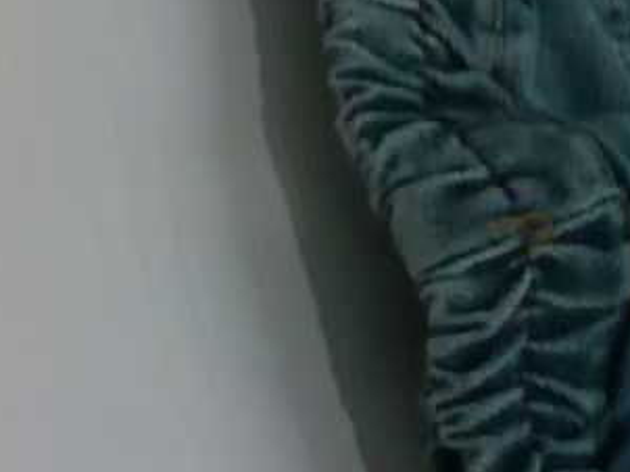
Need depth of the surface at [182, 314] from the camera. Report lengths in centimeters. 20.2 cm.
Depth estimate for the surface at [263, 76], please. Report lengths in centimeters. 23.0 cm.
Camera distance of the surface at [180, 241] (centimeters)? 20.6 cm.
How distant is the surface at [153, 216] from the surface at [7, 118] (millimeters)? 28 mm.
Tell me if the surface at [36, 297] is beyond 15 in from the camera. No.
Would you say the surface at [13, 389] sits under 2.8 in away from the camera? No.
